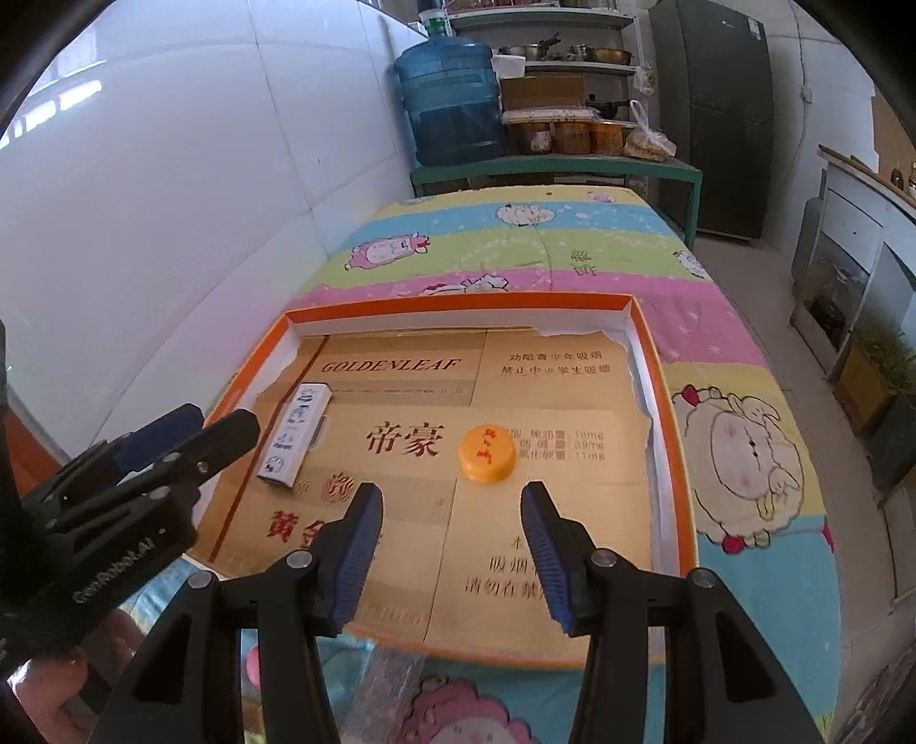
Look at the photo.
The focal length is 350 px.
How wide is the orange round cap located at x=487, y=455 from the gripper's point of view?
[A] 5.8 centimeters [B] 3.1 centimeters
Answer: B
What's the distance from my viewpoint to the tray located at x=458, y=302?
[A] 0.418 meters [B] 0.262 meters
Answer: B
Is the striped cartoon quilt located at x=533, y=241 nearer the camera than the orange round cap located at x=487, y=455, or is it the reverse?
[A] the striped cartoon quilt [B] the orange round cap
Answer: B
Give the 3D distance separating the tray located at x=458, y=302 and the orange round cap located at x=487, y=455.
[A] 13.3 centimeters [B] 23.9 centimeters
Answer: A
